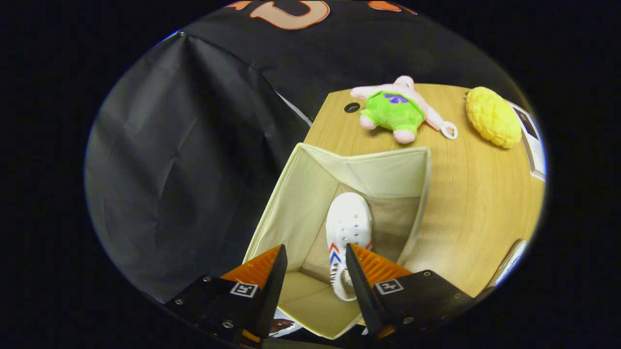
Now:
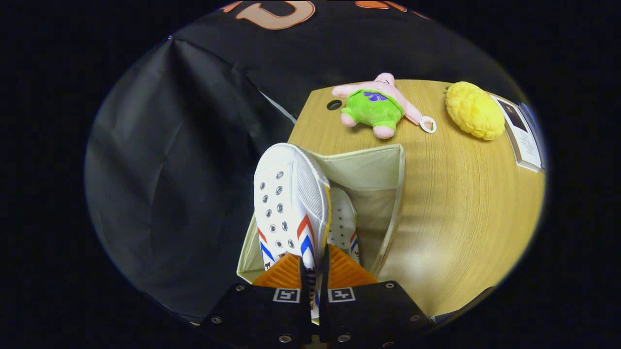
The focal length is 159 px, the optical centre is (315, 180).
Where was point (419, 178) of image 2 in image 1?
[440, 185]
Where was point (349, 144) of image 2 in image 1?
[367, 147]
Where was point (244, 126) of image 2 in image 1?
[258, 126]
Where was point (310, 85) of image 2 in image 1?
[325, 87]
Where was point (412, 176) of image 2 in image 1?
[432, 184]
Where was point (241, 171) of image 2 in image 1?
[253, 172]
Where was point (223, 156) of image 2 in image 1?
[236, 156]
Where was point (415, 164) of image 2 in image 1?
[436, 170]
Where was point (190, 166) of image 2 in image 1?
[201, 164]
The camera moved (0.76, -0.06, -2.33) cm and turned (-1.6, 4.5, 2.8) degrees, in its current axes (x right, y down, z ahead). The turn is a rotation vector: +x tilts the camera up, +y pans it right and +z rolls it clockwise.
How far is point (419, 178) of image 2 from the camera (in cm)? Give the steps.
Match in image 1: (440, 185)
Lens distortion: too large to triangulate
Depth ≈ 30.3 cm
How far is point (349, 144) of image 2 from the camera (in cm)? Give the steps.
Match in image 1: (367, 147)
Lens distortion: too large to triangulate
Depth ≈ 44.6 cm
